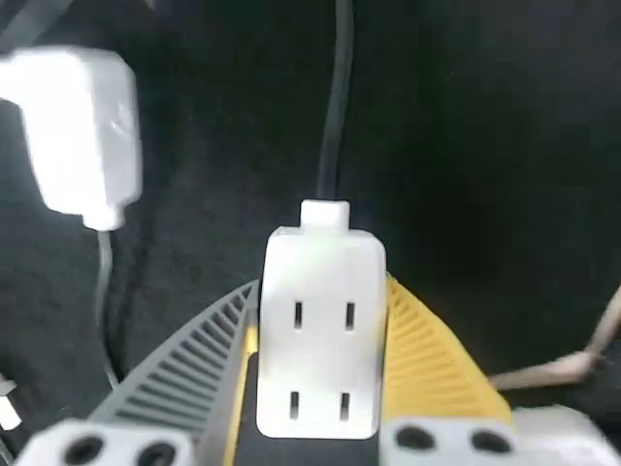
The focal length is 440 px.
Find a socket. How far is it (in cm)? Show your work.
Pixel: (320, 379)
Endpoints: (319, 438), (326, 200)
Size in the image = sqrt((326 - 319)^2 + (438 - 200)^2) = 238 px
Real size ≈ 6.3 cm
Distance from the camera = focal length * real size / size in the image = 440 * 6.3 / 238 = 11.6 cm
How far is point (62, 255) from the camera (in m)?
0.17
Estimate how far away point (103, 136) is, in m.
0.14
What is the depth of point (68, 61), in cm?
13.3
